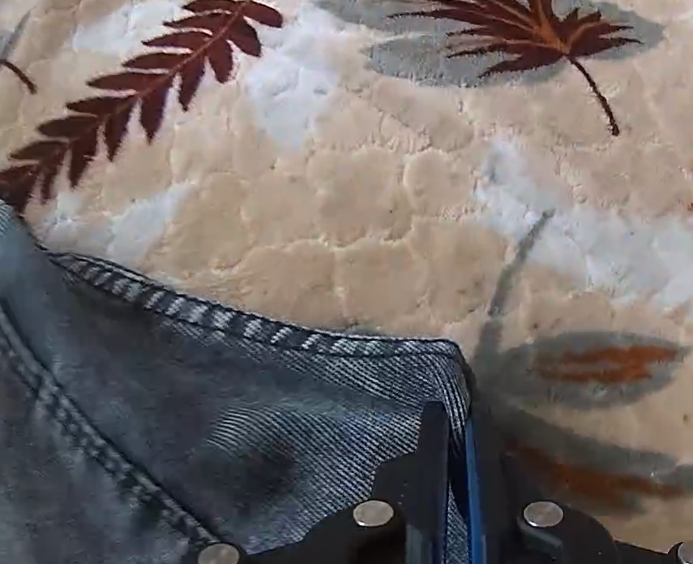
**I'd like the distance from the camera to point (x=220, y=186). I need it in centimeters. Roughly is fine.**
About 17 cm.

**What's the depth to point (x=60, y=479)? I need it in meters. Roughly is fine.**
Approximately 0.12 m.

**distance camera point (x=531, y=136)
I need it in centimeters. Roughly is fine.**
About 17 cm.

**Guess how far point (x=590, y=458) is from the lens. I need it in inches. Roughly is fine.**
The depth is 5 in.

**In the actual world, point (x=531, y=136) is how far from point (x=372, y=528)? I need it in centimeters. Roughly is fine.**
My estimate is 15 cm.

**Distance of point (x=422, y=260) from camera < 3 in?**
no

